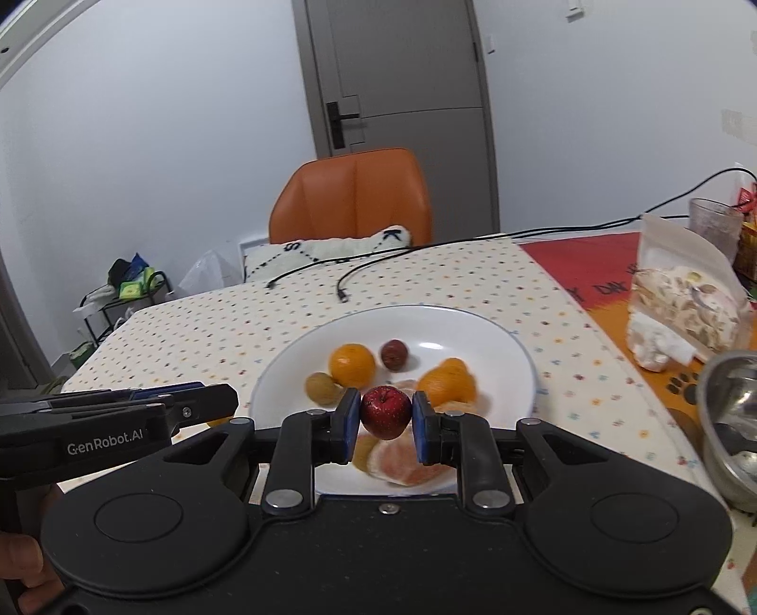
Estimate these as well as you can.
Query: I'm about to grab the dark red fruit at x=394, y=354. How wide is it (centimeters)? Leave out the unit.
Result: 2.5
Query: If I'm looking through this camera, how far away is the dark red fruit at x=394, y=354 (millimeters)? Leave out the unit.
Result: 299
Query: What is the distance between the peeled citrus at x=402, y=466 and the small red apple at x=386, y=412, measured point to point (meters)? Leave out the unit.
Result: 0.087
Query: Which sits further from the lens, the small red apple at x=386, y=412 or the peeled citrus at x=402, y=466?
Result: peeled citrus
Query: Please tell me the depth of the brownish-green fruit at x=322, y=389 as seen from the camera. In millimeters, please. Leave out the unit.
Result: 273
